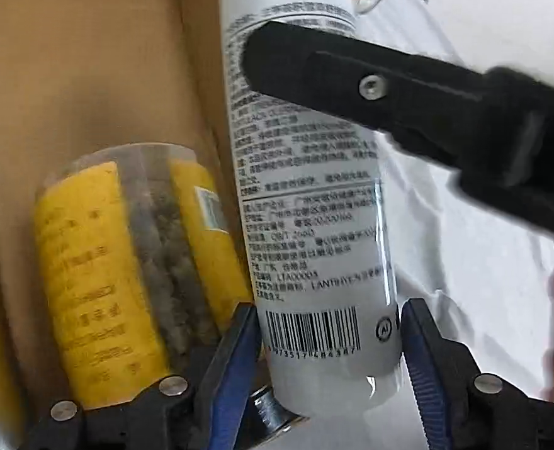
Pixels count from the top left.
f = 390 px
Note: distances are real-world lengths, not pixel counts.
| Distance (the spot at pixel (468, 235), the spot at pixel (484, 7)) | 61.8 centimetres |
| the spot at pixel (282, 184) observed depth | 10.5 centimetres |
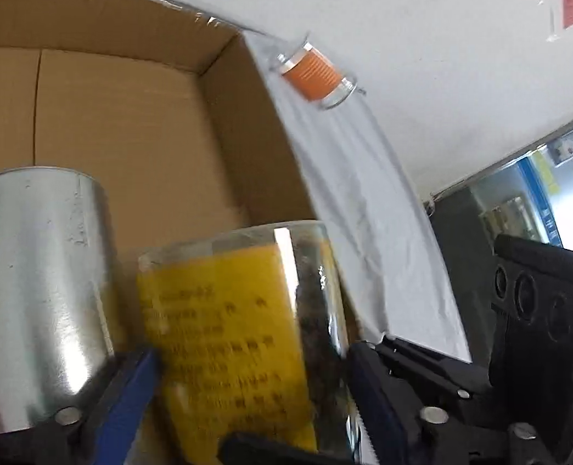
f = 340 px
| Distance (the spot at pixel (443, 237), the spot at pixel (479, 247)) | 32.1 centimetres |
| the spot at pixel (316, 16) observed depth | 48.4 centimetres |
